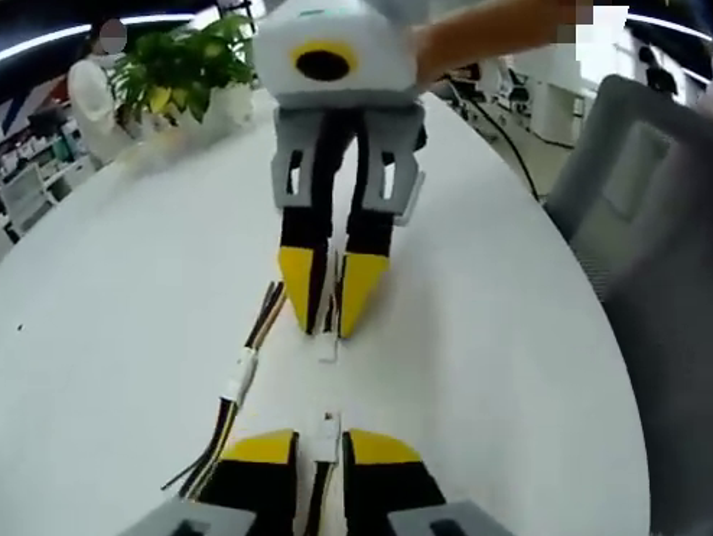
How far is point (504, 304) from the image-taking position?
181 mm

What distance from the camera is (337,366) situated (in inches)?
6.26

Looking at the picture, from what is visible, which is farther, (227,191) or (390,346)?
(227,191)

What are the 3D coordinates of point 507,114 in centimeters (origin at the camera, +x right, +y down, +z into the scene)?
(199.8, -199.7, 325.3)

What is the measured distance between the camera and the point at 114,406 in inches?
5.34

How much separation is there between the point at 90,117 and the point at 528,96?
402.2 centimetres

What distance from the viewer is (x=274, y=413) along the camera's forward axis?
0.14 metres

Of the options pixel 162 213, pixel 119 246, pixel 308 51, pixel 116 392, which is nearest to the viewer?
pixel 308 51

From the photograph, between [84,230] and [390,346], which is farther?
[84,230]

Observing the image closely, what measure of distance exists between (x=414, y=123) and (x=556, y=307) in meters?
0.15

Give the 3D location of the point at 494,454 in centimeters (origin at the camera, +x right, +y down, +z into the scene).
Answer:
(6.7, 8.5, 11.2)

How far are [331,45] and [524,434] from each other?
7.71 inches

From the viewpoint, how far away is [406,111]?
15.0 centimetres

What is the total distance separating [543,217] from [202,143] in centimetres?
66.1

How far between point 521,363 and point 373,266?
101 millimetres

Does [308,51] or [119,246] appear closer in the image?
[308,51]

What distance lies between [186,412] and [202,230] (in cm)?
20.5

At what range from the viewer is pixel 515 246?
8.85 inches

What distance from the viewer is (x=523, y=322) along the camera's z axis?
0.551 feet

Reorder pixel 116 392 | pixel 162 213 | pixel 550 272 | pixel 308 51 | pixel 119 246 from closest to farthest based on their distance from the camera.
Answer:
1. pixel 308 51
2. pixel 116 392
3. pixel 550 272
4. pixel 119 246
5. pixel 162 213

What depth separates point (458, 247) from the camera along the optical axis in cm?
22.8

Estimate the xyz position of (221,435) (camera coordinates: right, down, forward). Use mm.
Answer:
(-66, 83, 124)

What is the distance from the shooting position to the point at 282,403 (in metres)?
0.14
